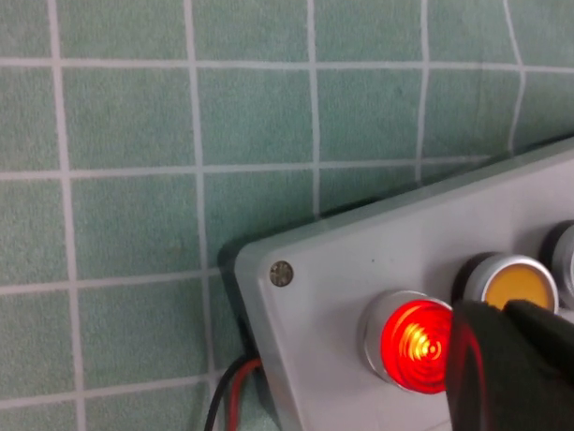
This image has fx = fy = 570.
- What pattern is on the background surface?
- It has a grid of white lines on green.
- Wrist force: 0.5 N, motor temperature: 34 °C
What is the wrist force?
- The wrist force is 0.5 N.
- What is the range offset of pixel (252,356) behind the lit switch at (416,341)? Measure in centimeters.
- 6.5 cm
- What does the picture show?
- A grey box with a glowing red button, an orange button and part of another button sits on a green surface with white lines, with a dark gripper at the edge.
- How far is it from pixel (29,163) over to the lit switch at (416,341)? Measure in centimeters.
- 14.2 cm
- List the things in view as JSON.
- ["grey box", "red button", "orange button", "partly visible button", "screw", "black wire", "red wire", "green surface with white lines", "dark gripper part"]
